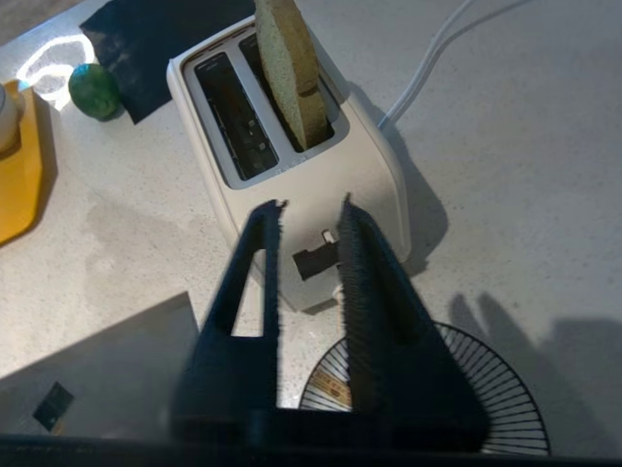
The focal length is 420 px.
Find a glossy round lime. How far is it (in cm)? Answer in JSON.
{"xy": [93, 86], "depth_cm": 56.3}
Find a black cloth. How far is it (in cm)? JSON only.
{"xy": [142, 31], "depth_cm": 66.4}
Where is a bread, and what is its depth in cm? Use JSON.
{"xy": [286, 46], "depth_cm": 24.7}
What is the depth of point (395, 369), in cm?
7.7
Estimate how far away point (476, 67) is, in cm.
46.9
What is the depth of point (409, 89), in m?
0.472
